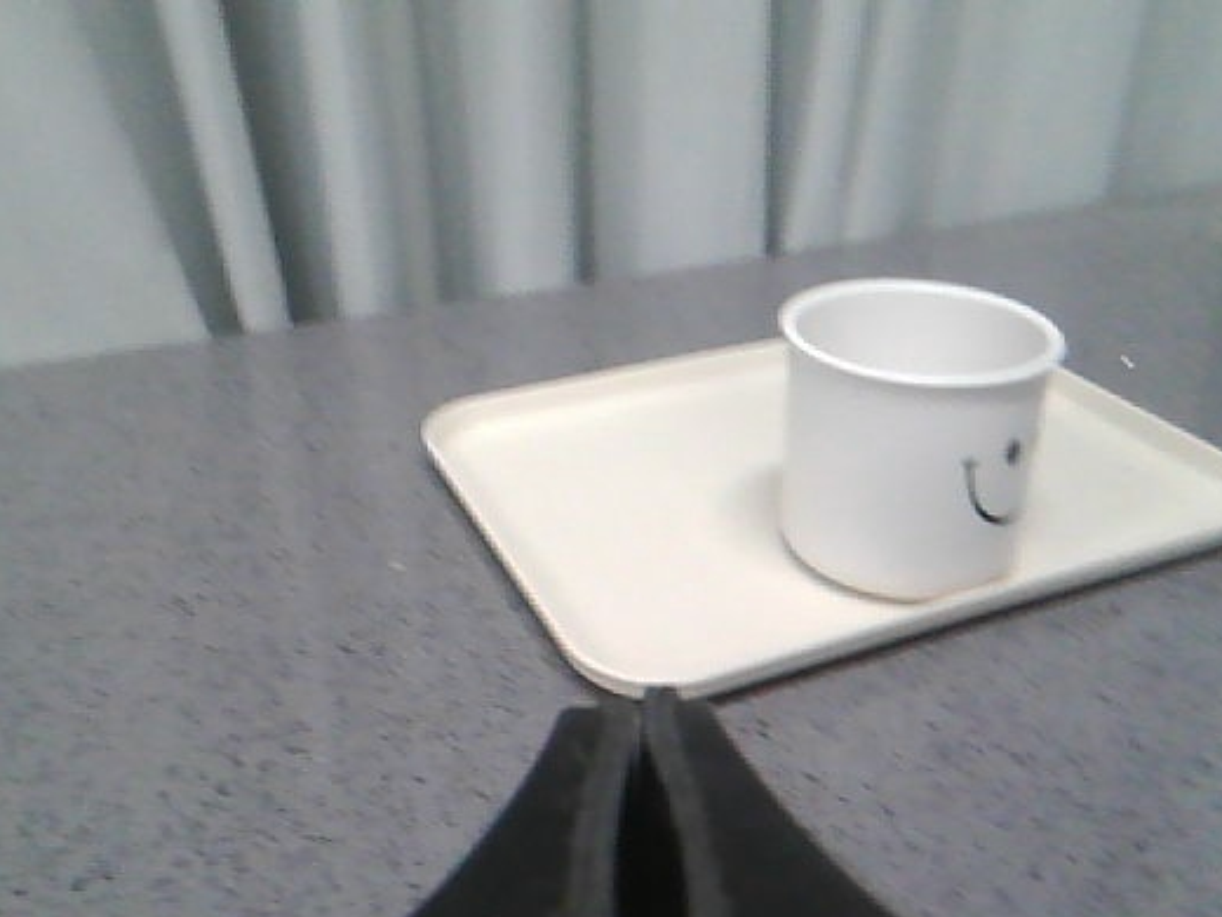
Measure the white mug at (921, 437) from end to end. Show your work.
Real size: about 12.2 cm
Opposite edges: (921, 280), (921, 598)
Apparent size = 598 - 280 = 318 px
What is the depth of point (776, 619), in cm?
39.9
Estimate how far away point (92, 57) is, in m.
0.535
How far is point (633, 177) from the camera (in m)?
0.710
